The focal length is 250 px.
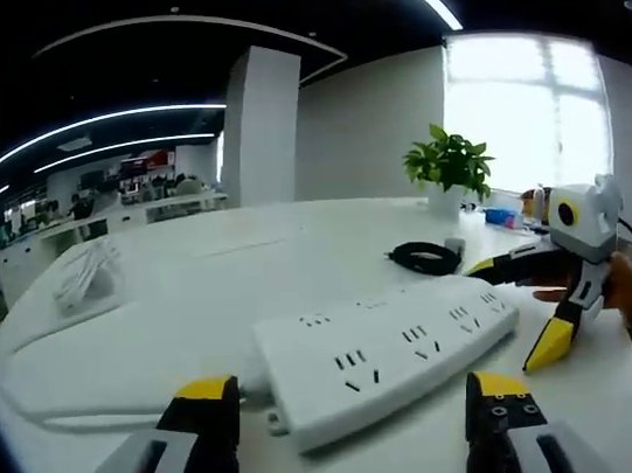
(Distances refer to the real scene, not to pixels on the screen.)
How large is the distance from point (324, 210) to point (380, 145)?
6.241 ft

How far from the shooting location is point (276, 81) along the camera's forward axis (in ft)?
8.22

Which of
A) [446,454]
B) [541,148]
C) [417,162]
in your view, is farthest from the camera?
[541,148]

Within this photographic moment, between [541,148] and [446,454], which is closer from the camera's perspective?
[446,454]

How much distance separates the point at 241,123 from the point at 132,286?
8.649ft

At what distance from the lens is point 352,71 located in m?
2.48

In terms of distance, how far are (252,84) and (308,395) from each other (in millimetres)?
3006

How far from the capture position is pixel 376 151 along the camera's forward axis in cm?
243.8

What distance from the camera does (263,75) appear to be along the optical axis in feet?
7.88

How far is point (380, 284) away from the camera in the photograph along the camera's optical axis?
0.28m

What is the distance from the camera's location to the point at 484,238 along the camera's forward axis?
516 mm

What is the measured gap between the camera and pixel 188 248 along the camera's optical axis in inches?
16.97

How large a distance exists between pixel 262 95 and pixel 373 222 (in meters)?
2.56

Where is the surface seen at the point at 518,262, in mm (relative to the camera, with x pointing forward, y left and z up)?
(205, -222, -23)

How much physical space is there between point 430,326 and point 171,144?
518.0 centimetres

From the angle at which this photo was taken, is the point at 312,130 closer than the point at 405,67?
No

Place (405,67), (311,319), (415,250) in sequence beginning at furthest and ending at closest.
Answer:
(405,67) > (415,250) > (311,319)

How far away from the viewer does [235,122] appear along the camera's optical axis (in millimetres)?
2588

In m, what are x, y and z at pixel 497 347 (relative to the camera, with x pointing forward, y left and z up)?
(0.140, -0.140, -0.084)

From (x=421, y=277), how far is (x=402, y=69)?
8.414ft

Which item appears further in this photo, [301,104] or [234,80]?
[301,104]

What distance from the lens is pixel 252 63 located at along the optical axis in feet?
7.50

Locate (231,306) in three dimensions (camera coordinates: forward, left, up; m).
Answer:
(0.227, 0.084, -0.067)
